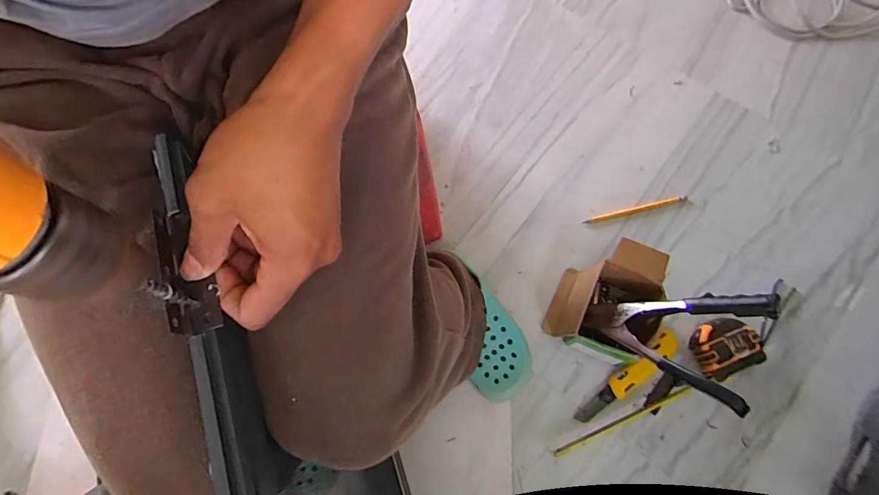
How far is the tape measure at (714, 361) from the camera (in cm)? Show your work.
Opposite edges: (553, 453), (764, 351)
True span ≈ 35.5 cm
Span in the image = sqrt((764 - 553)^2 + (453 - 351)^2) = 234 px
Focal length ≈ 470 px
Distance = focal length * true span / span in the image = 470 * 35.5 / 234 = 71.3 cm
